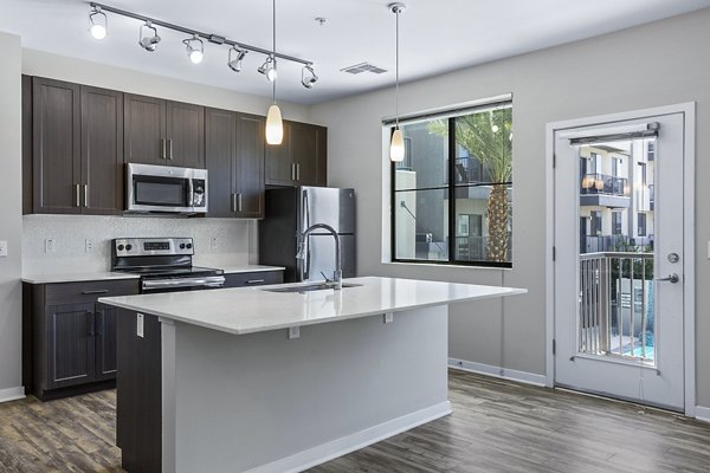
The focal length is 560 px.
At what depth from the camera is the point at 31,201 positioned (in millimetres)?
4223

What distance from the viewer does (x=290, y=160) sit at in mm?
5871

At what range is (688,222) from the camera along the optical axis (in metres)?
3.70

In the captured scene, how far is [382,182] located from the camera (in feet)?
18.5

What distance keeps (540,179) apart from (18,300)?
4.08 m

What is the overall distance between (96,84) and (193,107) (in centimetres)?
81

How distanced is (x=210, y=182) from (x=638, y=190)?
3.58 metres

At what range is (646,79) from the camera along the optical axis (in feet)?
12.7

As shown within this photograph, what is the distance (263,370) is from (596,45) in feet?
10.9

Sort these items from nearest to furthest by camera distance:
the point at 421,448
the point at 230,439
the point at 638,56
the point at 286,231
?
the point at 230,439 → the point at 421,448 → the point at 638,56 → the point at 286,231

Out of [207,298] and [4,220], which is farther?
[4,220]

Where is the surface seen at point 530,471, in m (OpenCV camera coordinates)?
(0.89, 1.20, 2.87)

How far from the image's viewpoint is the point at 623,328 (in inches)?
159

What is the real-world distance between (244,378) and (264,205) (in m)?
3.20

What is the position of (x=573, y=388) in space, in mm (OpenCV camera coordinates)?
(1656, 1153, 4273)

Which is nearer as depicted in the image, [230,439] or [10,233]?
[230,439]

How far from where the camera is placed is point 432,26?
393cm

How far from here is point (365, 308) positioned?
2.59 meters

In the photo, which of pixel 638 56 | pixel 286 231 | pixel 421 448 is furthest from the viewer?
pixel 286 231

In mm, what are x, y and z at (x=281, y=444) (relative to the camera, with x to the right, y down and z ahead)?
(-374, 1049, 2846)

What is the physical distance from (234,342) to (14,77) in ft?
9.53

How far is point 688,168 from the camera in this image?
146 inches
